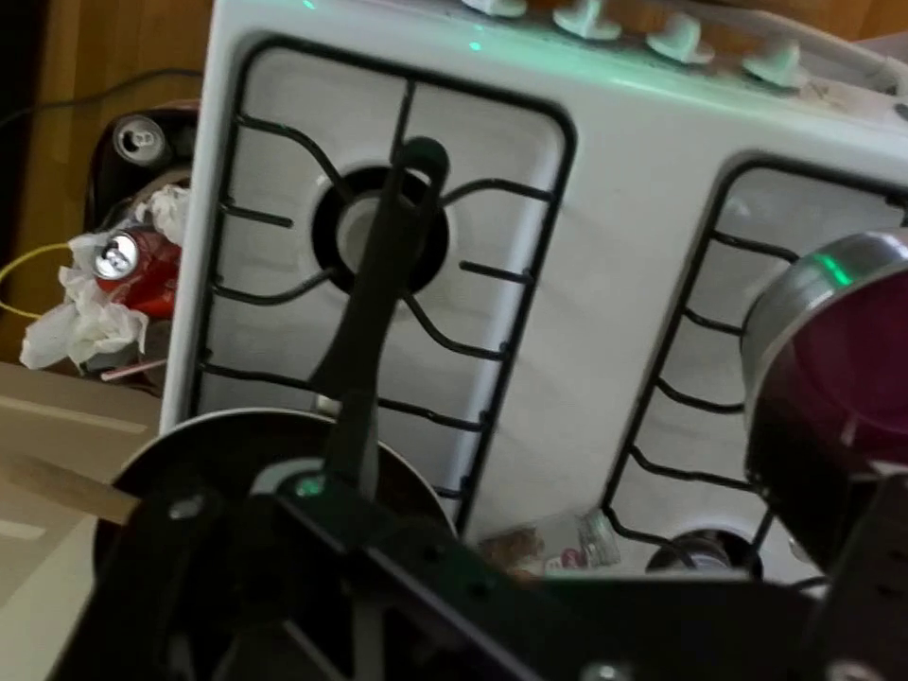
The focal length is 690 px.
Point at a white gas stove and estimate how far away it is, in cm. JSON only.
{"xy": [656, 173], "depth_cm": 47.4}
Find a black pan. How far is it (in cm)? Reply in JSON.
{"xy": [223, 445], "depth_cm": 47.7}
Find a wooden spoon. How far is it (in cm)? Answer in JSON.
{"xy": [39, 476], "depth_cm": 44.1}
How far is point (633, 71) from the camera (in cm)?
46.9
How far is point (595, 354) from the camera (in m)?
0.51
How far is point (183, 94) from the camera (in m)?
1.42
